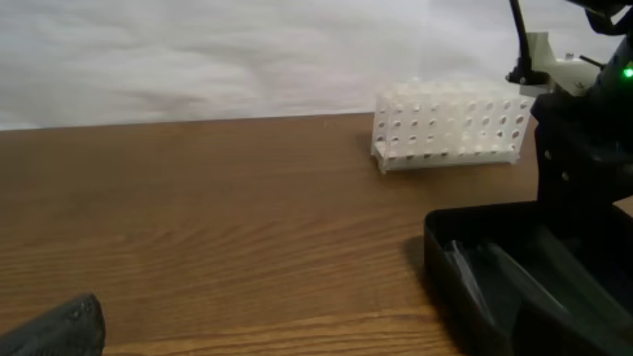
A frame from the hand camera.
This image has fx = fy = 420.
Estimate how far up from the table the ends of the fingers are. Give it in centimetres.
around 17.4cm

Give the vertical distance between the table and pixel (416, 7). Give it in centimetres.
around 15.7cm

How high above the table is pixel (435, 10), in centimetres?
around 15.2cm

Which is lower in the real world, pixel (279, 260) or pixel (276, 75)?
pixel (279, 260)

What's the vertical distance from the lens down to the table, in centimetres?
around 25.3cm

